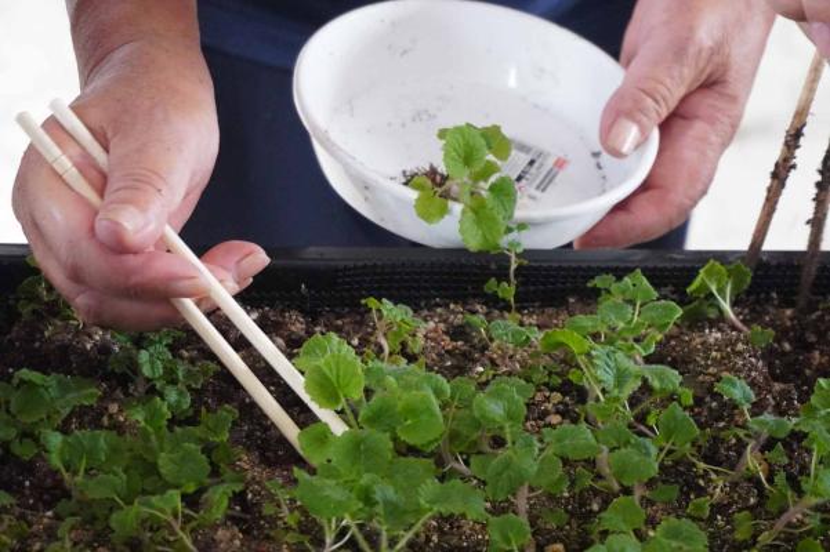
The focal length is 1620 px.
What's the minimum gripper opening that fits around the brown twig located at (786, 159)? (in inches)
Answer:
The brown twig located at (786, 159) is approximately 0.3 inches in width.
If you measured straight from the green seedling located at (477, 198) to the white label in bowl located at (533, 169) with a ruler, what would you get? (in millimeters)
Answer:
The direct distance between the green seedling located at (477, 198) and the white label in bowl located at (533, 169) works out to 142 millimeters.
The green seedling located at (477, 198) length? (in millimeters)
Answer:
The length of the green seedling located at (477, 198) is about 93 millimeters.
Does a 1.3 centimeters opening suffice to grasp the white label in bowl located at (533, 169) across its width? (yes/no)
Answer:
No.
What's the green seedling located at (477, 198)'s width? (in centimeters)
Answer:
The green seedling located at (477, 198) is roughly 4.8 centimeters across.
